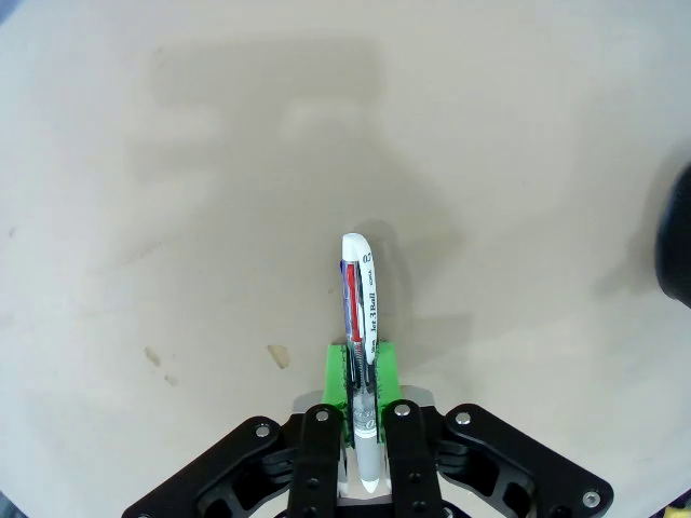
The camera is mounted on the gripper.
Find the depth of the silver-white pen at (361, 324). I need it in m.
0.135
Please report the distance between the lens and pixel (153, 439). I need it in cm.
17.7
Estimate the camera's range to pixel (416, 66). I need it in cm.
11.7
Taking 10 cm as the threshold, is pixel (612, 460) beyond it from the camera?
yes
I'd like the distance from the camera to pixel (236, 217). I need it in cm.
13.5
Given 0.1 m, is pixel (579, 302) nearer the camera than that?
no
